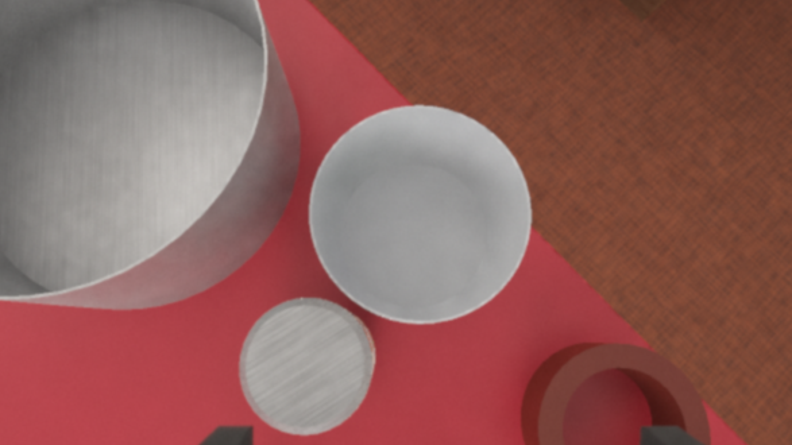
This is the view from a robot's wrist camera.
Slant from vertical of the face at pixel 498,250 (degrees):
12
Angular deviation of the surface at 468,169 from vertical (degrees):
14
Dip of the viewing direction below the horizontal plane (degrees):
79
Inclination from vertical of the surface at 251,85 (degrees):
90
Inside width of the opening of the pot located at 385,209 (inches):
5.0
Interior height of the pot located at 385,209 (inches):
3.2
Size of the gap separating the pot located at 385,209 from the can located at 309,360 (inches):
0.3
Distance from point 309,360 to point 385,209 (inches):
6.2
